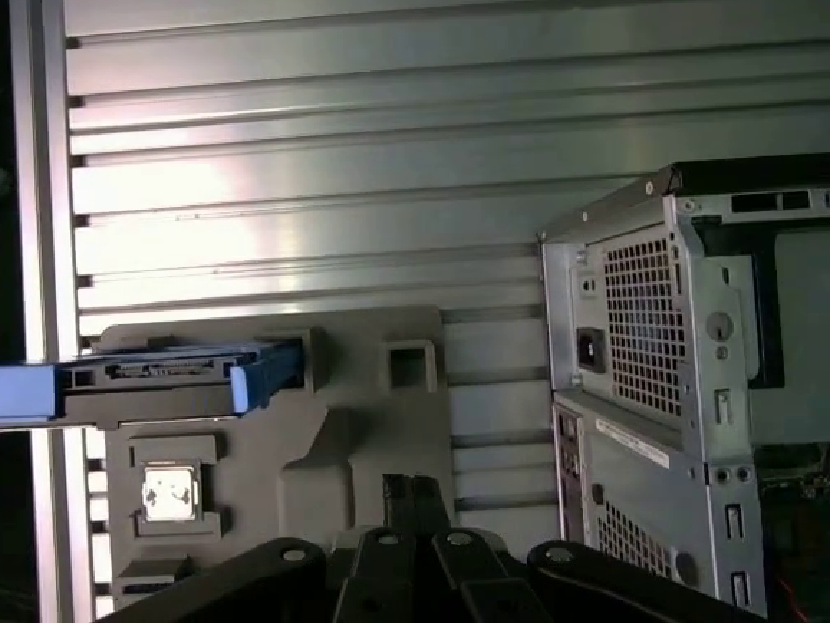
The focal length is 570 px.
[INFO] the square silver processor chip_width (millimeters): 34
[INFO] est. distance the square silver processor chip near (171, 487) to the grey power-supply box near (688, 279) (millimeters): 302
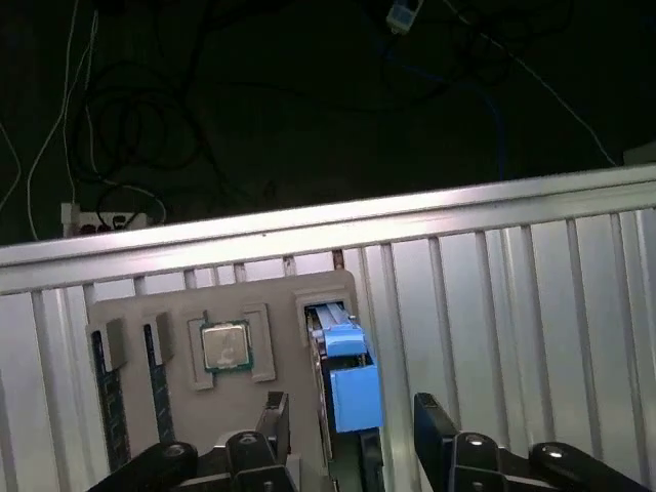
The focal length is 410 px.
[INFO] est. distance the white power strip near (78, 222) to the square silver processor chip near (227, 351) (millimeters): 1026
